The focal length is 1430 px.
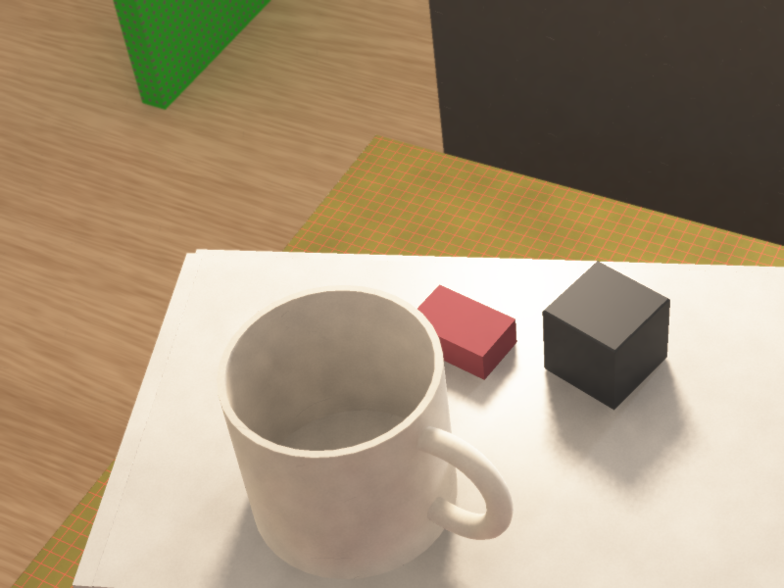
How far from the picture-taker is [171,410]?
63.8cm

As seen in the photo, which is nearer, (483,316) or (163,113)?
(483,316)

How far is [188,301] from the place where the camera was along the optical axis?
68.5 cm

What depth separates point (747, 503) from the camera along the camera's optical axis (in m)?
0.573

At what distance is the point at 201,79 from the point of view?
9.950 feet

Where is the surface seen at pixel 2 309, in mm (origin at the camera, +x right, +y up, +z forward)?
(-712, -28, 2607)

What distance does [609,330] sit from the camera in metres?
0.593

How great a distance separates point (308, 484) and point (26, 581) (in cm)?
72.0

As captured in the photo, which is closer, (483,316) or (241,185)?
(483,316)

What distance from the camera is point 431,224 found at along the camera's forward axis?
55.85 inches

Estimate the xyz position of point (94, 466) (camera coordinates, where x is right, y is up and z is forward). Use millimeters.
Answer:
(-486, -282, 2327)

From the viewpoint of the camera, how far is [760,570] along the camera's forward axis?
0.551 m

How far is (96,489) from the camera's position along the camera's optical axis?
4.034 ft

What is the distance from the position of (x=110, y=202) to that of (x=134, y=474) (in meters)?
2.229

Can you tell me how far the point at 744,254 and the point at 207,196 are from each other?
5.208 ft

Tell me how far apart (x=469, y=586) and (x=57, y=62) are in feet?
9.041

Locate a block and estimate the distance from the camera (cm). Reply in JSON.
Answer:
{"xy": [469, 330], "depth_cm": 63.2}

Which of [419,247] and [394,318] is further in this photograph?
[419,247]
